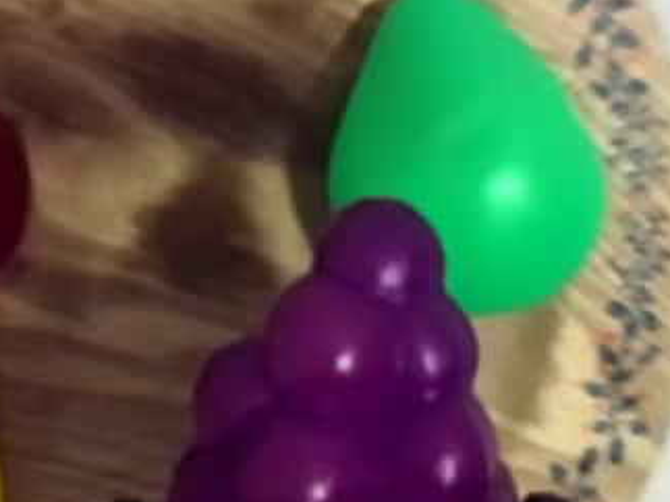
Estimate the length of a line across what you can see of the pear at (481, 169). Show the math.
True size ≈ 7.0 cm
Edge pixels: (365, 58), (581, 264)
Size in the image = √((581 - 365)² + (264 - 58)²) = 298 px
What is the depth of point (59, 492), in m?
0.234
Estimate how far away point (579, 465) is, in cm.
24.6
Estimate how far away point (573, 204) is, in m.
0.170
